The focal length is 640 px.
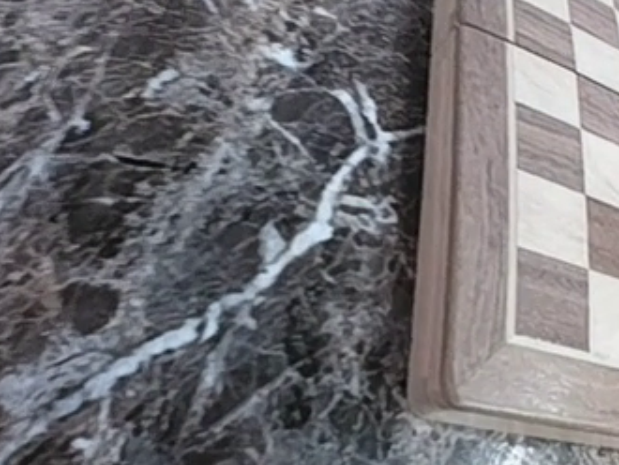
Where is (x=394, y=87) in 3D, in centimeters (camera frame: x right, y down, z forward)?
(3.2, -5.6, 24.3)

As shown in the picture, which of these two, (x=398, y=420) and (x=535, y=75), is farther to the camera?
(x=535, y=75)

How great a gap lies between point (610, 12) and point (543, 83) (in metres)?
0.08

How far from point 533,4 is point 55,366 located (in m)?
0.23

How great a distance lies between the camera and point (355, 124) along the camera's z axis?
0.23 meters

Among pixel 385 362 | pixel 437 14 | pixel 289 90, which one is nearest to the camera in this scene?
pixel 385 362

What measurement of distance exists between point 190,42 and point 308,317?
10.7 cm

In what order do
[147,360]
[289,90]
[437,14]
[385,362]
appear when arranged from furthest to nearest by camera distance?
1. [437,14]
2. [289,90]
3. [385,362]
4. [147,360]

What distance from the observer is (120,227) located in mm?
189

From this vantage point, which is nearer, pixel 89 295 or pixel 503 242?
pixel 89 295

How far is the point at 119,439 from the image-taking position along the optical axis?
16.6cm

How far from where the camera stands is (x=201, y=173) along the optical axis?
20.4cm

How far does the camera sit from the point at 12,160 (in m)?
0.19

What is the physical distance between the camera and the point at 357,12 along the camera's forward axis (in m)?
0.25

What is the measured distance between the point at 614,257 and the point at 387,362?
92 mm

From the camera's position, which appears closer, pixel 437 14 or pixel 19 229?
pixel 19 229

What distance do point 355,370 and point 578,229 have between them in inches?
3.66

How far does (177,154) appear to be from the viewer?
204 millimetres

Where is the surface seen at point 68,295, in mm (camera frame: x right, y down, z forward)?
(-70, 17, 177)

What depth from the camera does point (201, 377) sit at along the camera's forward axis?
0.589 ft

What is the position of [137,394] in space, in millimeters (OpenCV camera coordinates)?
(-49, 44, 172)

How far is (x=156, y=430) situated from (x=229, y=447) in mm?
21

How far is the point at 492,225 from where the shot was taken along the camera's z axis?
20.0cm
